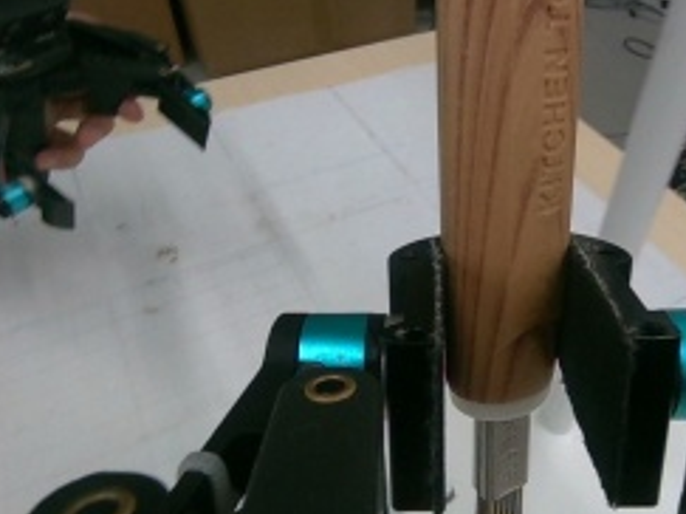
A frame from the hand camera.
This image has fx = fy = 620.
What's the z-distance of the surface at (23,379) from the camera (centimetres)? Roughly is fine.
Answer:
41 centimetres
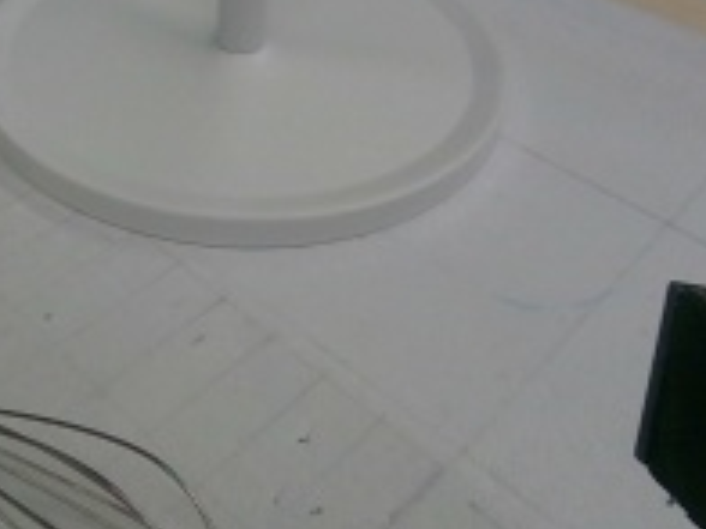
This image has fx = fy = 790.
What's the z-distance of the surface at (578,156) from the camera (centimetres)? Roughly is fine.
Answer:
31 centimetres
